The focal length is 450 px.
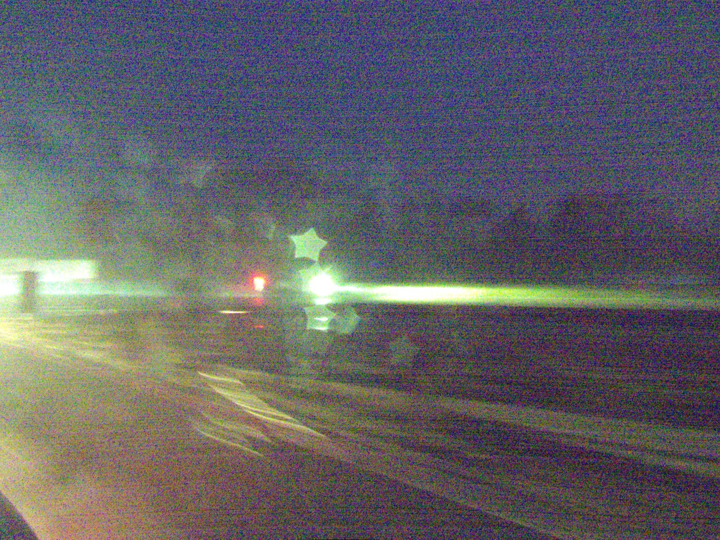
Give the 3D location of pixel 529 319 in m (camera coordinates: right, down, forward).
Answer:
(3.51, 0.99, 9.49)

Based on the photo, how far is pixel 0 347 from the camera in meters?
8.93

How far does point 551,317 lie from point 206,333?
7862mm

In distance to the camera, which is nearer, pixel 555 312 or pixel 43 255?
pixel 555 312

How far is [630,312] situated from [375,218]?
66690mm

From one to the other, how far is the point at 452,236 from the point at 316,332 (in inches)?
2699

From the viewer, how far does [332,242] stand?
241ft

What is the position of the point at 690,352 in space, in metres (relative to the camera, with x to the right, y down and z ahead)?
(6.00, 1.46, 8.42)

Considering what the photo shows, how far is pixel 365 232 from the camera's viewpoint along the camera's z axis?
2453 inches

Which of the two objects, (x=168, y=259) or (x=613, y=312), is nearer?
(x=613, y=312)

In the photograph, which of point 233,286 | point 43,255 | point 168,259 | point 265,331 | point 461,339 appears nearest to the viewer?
point 461,339

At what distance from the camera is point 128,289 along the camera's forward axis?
35.7 metres

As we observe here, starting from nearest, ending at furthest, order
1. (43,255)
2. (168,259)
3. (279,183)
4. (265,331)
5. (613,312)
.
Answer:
(613,312), (265,331), (43,255), (279,183), (168,259)

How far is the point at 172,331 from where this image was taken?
11469 millimetres

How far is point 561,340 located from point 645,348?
59.2 inches

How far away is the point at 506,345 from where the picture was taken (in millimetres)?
9150

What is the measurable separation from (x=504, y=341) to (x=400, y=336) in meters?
2.23

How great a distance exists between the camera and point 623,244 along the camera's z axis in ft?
181

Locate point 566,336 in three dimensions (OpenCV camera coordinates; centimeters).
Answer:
(448, 141, 996)

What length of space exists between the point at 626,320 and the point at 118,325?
1258cm

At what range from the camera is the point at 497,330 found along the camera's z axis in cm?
1020

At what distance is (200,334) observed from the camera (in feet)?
34.8
